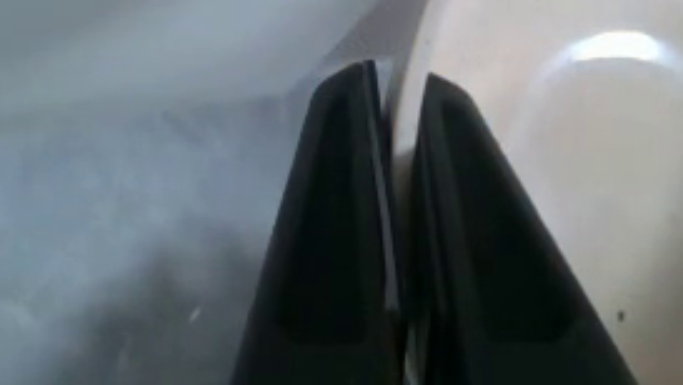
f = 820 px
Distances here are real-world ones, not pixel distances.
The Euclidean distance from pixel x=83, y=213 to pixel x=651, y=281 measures 61.6 centimetres.
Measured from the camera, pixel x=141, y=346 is 73.2 centimetres away.
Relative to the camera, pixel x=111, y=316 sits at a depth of 72.7 centimetres.
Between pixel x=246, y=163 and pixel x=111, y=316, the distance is 18.1 centimetres.
